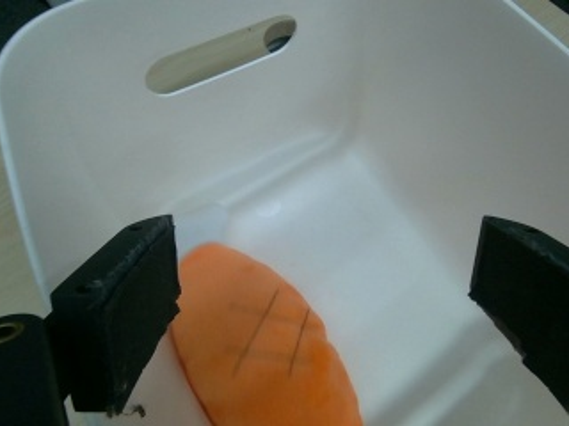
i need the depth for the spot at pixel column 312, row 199 0.273 m
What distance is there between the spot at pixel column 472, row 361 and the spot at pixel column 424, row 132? 0.145 m
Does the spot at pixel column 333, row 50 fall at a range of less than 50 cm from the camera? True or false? true
